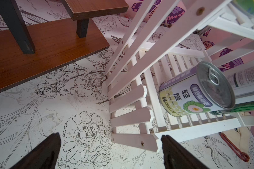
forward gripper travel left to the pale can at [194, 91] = 7.4cm
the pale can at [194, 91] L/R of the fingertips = Right
